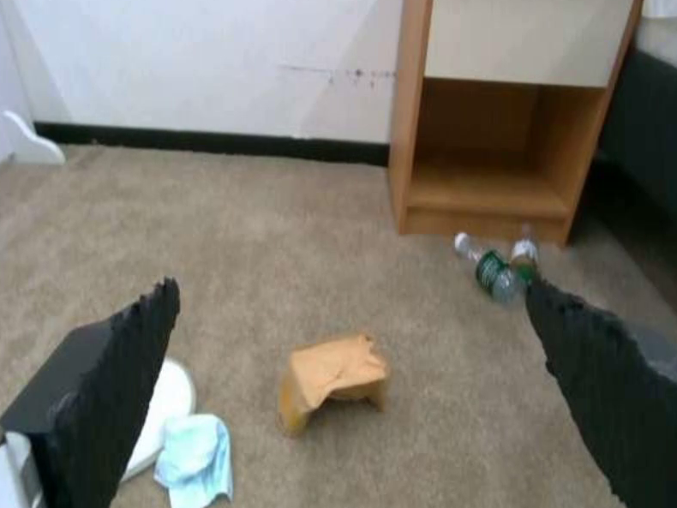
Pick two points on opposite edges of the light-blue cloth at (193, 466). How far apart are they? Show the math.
True span ≈ 10.0 cm
Edge pixels: (155, 469), (231, 465)
Span in the image = √((231 - 155)² + (469 - 465)²) = 76 px
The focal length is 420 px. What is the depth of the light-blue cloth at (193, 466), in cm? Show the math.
Distance = focal length · true span / span in the image = 420 · 10.0 / 76 = 55.3 cm
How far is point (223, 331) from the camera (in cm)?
76.3
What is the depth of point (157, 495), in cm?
54.9
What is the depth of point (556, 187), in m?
1.008
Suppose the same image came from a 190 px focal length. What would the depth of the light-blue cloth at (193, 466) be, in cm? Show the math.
Distance = focal length · true span / span in the image = 190 · 10.0 / 76 = 25.0 cm
